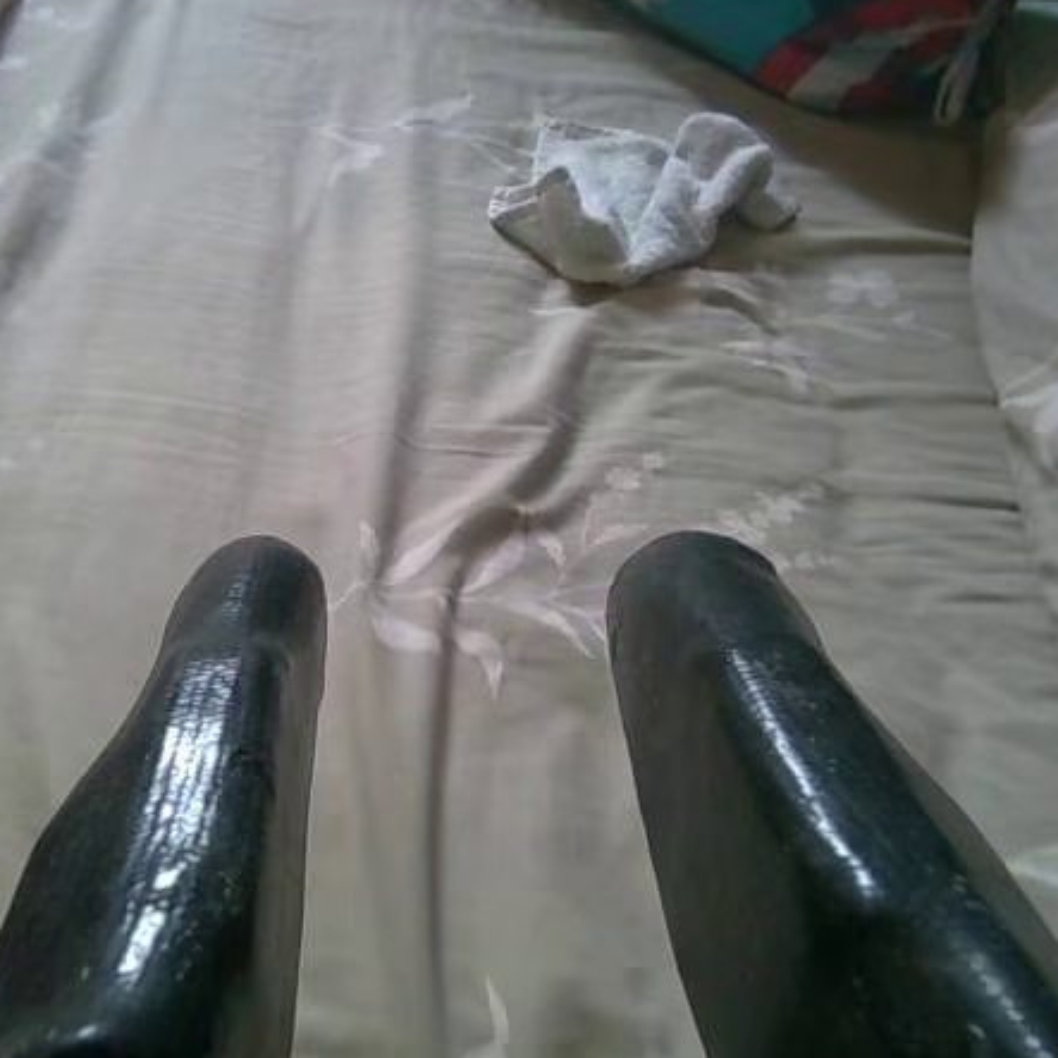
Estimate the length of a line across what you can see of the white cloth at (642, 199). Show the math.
Real span ≈ 19.9 cm
Opposite edges: (490, 207), (786, 193)
Apparent span = √((786 − 490)² + (207 − 193)²) = 296 px
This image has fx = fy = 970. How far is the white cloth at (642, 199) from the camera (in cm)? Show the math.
Distance = focal length × real span / apparent span = 970 × 19.9 / 296 = 65.2 cm
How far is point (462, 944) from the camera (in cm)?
32.8
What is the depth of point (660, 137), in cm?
66.5
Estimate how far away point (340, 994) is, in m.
0.32
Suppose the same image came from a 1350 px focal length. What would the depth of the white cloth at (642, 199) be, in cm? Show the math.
Distance = focal length × real span / apparent span = 1350 × 19.9 / 296 = 90.8 cm
